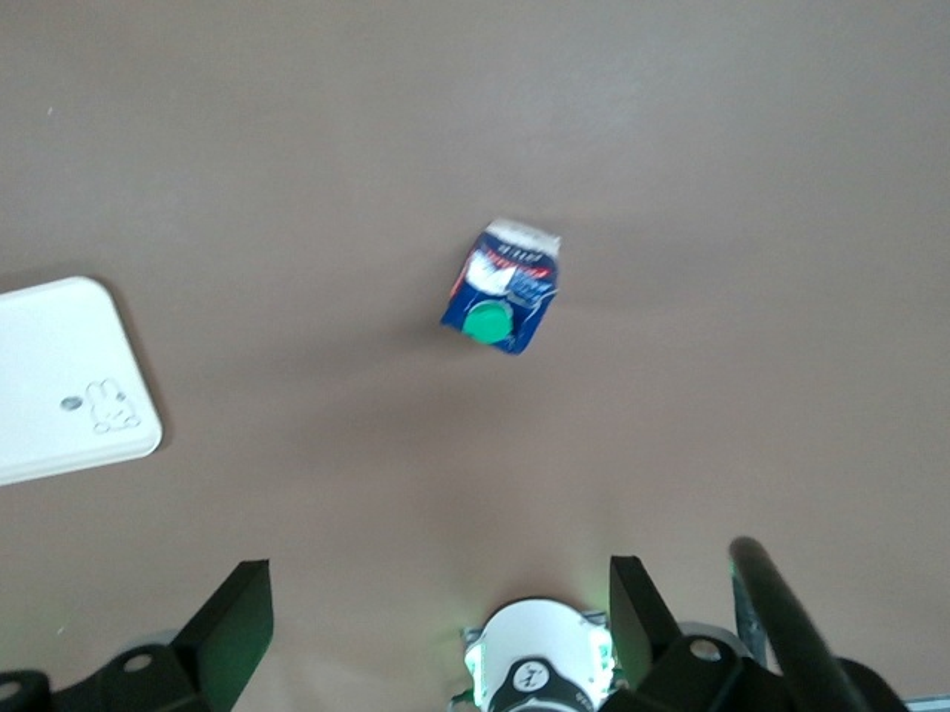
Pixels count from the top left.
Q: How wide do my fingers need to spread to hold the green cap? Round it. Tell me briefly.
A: The width across the green cap works out to 3 centimetres.
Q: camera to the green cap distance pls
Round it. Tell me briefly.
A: From the lens, the green cap is about 43 centimetres away.
